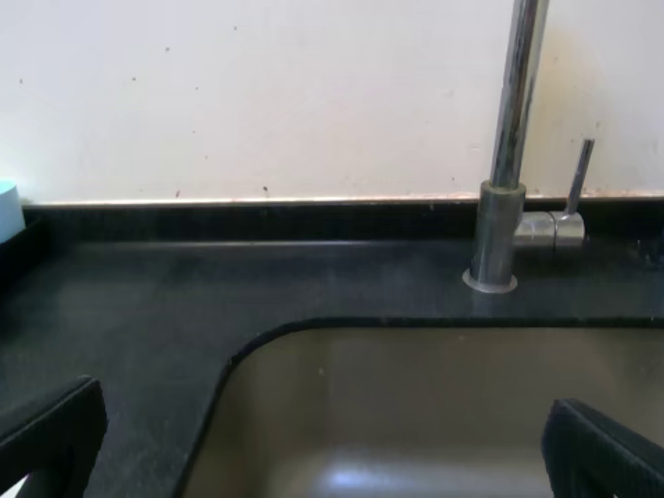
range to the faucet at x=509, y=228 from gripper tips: 33 cm
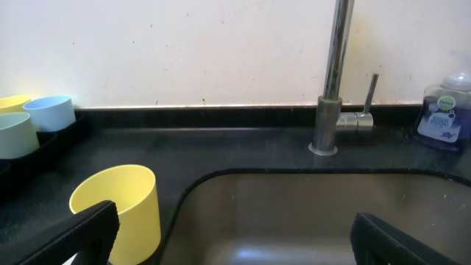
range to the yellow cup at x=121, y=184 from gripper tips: 21 cm
